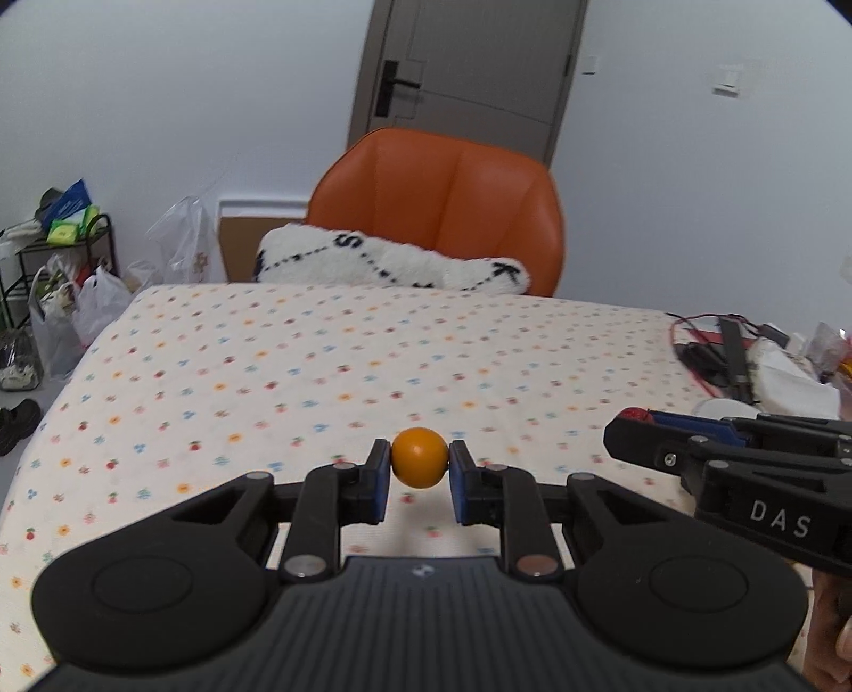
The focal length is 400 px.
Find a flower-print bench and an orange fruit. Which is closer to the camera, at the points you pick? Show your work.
Flower-print bench: at (319, 372), depth ≈ 28.5 cm
Orange fruit: at (420, 458), depth ≈ 14.8 cm
Depths: 14.8 < 28.5
Closer: orange fruit
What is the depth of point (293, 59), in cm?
109.7
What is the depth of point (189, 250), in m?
1.186
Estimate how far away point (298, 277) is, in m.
0.622
